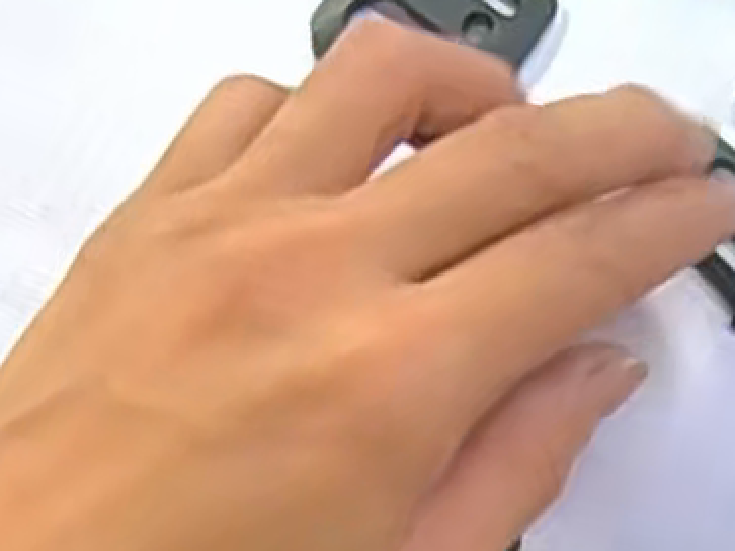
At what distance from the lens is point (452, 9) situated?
11.33 inches

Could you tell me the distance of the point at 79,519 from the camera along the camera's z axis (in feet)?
0.67

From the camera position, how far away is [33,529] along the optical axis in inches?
8.13

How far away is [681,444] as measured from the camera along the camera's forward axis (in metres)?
0.27

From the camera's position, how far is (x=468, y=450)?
0.750 feet

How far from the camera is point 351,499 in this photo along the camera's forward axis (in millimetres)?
201

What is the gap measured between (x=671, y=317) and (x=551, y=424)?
0.153ft

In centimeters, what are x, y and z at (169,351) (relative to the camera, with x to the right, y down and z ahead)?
(-2.6, 1.0, 20.8)

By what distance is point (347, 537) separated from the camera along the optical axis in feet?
0.67

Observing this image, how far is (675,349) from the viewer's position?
0.27m

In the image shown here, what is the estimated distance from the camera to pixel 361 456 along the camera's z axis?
0.20m

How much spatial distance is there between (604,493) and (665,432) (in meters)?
0.01

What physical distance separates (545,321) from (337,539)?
4.3 centimetres

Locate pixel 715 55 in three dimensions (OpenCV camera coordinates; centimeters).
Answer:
(6.5, -4.1, 28.8)

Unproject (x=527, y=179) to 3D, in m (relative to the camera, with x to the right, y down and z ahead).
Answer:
(0.023, -0.014, 0.226)
